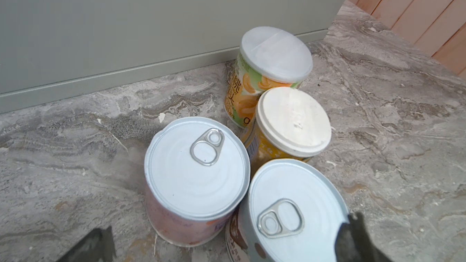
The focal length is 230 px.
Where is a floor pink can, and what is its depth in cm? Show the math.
Pixel: (196, 168)
Opposite edges: (145, 184), (249, 179)
Size in pixels = sqrt((249 - 145)^2 + (184 - 179)^2) = 104 px
Physical size: about 7.0 cm
Depth = focal length * physical size / size in pixels = 230 * 7.0 / 104 = 15.5 cm
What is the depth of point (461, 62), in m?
0.550
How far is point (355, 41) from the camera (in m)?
0.491
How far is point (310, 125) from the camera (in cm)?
19.3
